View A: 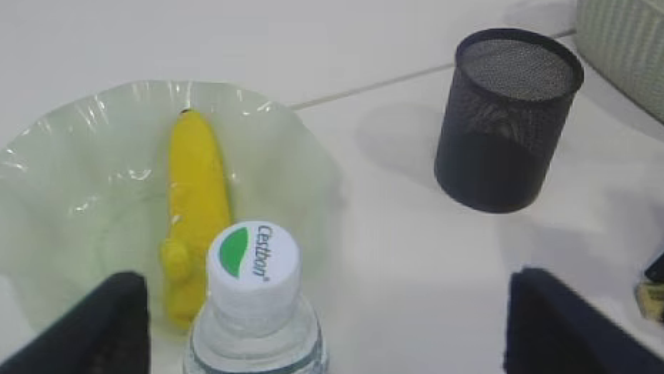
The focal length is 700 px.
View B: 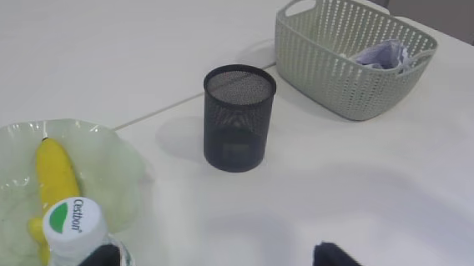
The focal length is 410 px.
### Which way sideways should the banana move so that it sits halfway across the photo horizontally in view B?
Right.

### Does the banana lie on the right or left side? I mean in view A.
Left.

